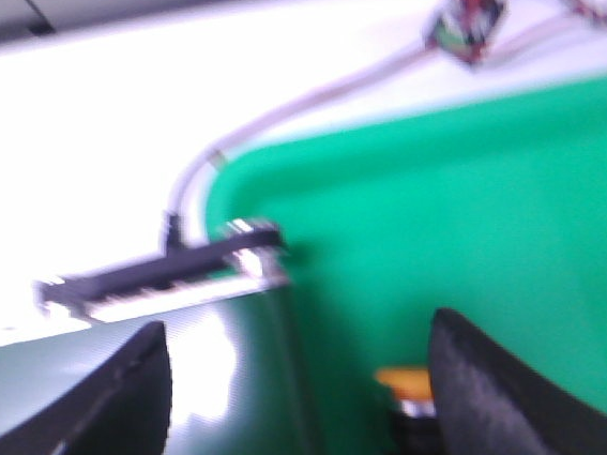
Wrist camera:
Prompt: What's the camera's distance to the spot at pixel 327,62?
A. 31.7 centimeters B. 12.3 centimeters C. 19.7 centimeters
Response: A

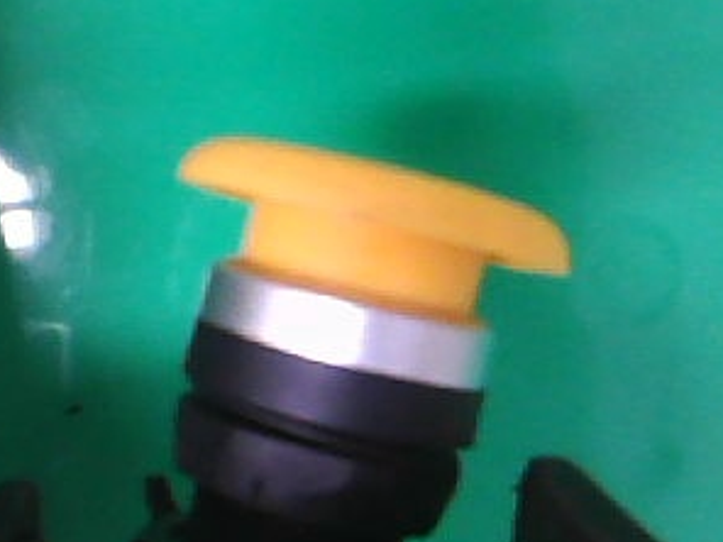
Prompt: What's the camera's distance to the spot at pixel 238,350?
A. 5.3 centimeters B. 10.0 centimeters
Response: B

